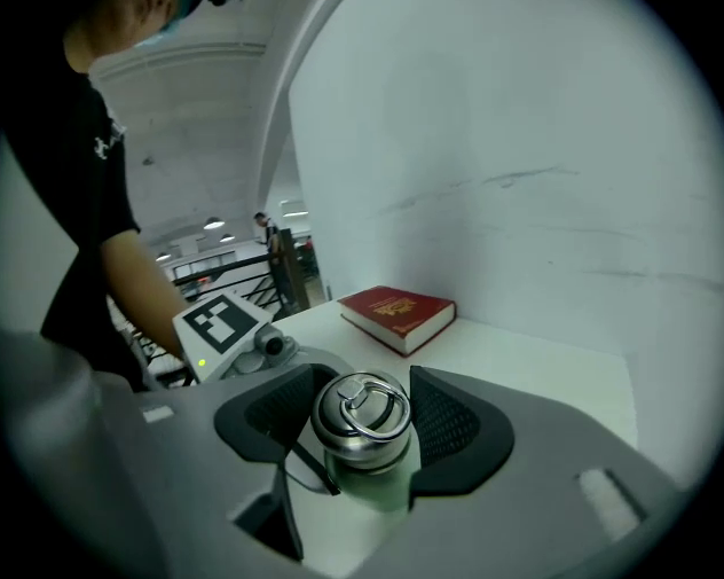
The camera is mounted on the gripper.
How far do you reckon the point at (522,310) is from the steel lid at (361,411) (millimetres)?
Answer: 351mm
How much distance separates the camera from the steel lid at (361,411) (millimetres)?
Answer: 74mm
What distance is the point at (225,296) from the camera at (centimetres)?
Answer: 15.4cm
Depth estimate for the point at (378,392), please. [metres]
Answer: 0.084m
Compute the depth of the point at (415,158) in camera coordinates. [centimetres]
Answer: 33.4cm
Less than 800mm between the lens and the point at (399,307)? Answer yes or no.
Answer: yes
